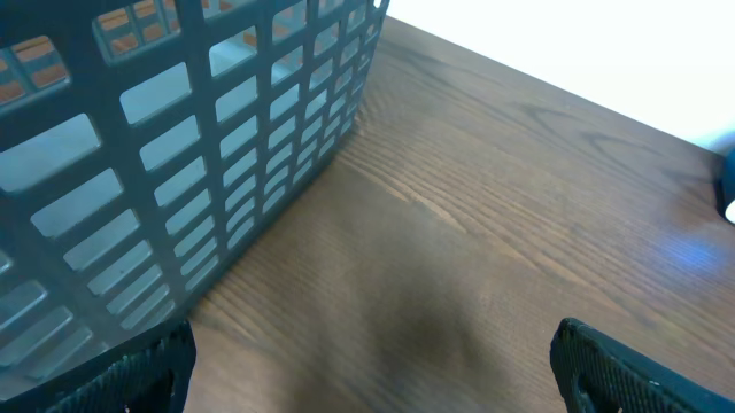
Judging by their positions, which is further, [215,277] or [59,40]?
[215,277]

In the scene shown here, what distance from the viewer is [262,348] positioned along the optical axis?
0.834 ft

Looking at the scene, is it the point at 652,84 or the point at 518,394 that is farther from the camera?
the point at 652,84

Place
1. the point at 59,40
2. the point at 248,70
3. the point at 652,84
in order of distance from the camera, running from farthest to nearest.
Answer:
the point at 652,84, the point at 248,70, the point at 59,40

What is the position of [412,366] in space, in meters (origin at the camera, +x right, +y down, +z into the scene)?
(0.030, 0.113, 0.263)

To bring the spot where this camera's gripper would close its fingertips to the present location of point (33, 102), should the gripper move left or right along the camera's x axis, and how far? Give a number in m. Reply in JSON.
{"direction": "left", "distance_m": 0.080}

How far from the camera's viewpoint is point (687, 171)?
46.6 centimetres

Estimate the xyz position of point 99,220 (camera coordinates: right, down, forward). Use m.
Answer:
(-0.093, 0.005, 0.127)

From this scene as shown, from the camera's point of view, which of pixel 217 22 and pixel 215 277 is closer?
pixel 217 22

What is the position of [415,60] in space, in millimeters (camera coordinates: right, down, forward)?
(62, -207, 522)

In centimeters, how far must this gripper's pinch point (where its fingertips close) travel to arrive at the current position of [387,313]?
19.6

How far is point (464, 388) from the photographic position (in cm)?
26.0

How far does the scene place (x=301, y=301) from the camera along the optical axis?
280 millimetres

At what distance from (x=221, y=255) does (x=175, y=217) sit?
0.260 ft

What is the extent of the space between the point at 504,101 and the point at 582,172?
0.451ft

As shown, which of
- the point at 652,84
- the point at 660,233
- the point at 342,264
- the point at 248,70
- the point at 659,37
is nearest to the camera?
the point at 248,70

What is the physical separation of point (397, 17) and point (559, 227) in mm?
428

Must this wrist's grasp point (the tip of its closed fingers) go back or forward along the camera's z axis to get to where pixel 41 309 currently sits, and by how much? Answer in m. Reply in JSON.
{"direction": "forward", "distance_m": 0.031}

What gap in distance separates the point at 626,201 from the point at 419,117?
0.818 feet

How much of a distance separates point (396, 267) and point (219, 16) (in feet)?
0.753

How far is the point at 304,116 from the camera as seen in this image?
0.236 m

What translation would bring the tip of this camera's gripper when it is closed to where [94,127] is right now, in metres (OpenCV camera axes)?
(-0.079, -0.057, 0.012)

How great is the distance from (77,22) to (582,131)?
0.528 m

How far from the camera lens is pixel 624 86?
1.677ft

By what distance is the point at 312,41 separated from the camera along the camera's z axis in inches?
7.58

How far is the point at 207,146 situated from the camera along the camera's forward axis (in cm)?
15.9

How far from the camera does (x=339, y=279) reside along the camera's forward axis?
29.6cm
